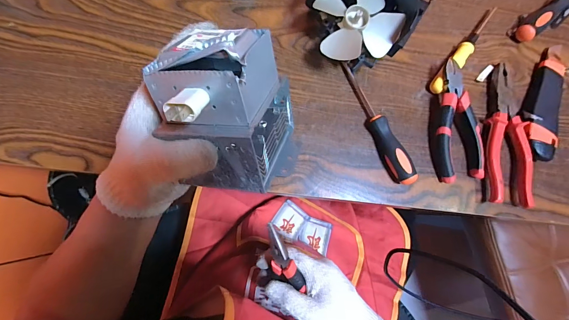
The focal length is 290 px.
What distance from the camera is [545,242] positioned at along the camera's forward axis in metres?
0.714

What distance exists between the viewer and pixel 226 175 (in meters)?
0.227

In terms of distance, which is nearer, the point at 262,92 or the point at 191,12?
the point at 262,92

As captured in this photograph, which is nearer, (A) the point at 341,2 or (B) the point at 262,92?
(B) the point at 262,92

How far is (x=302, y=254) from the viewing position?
1.180ft

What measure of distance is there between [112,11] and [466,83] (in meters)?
0.497

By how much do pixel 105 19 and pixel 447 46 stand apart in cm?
47.6

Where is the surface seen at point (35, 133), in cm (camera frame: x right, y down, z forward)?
(-31.4, -3.3, 36.0)

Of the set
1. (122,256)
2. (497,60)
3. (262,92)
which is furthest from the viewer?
(497,60)

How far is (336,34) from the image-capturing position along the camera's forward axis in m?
0.364

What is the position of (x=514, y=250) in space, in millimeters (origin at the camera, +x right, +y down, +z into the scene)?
(544, 216, 710)

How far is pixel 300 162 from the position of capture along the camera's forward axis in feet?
1.276

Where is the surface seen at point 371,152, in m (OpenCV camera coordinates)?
(0.116, -0.009, 0.401)

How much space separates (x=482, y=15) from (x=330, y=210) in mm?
413

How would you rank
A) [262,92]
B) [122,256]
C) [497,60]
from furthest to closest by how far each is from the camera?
[497,60] > [122,256] > [262,92]

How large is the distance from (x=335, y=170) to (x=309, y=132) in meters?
0.061

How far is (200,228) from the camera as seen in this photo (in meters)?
0.557

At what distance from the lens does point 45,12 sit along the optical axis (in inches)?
14.99

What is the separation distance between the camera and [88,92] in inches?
14.58

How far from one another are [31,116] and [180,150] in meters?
0.304

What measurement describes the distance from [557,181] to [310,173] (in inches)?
13.38

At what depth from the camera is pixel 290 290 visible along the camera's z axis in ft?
1.122
